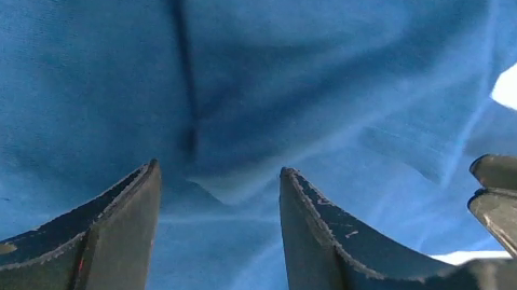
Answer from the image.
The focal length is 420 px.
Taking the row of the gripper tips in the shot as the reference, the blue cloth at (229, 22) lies above it.
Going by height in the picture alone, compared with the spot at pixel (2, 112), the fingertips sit lower.
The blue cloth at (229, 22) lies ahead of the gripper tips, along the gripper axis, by 0.027 metres.
